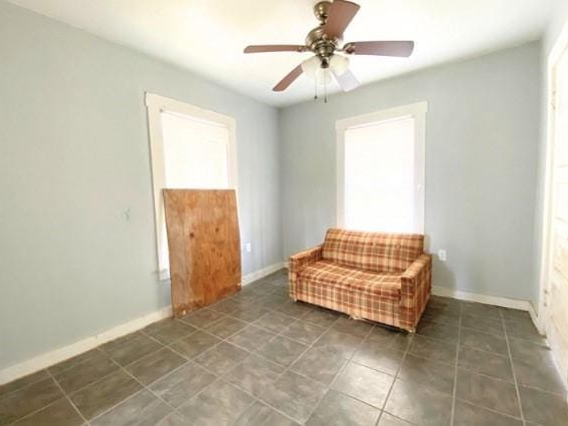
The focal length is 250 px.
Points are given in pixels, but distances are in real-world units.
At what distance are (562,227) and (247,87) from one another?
327cm

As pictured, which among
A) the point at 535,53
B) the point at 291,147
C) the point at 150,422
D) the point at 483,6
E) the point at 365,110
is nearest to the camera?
the point at 150,422

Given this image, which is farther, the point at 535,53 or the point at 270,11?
the point at 535,53

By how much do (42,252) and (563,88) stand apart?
391 centimetres

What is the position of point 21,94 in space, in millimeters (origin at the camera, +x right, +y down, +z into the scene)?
(-1837, -833, 1825)

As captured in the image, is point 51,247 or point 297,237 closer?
point 51,247

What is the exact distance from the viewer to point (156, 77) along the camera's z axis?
8.34ft

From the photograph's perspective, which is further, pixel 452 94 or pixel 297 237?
pixel 297 237

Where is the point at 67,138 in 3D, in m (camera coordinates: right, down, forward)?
(-1.68, -0.58, 2.02)

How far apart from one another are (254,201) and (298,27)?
215 centimetres

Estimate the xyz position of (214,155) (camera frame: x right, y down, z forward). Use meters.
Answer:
(-0.85, -0.70, 3.10)

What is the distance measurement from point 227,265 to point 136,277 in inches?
38.7

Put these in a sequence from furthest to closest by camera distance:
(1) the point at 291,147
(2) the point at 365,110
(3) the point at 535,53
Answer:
(1) the point at 291,147
(2) the point at 365,110
(3) the point at 535,53

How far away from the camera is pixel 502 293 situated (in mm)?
2513

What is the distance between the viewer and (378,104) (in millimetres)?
3064

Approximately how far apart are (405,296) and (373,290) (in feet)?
0.89

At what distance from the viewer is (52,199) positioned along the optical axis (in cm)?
195

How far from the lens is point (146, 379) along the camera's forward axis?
1.75 m

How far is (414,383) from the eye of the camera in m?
1.60

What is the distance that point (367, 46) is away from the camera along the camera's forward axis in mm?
1694

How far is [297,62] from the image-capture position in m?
2.58

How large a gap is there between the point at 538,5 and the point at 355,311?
110 inches

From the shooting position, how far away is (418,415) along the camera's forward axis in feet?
4.48
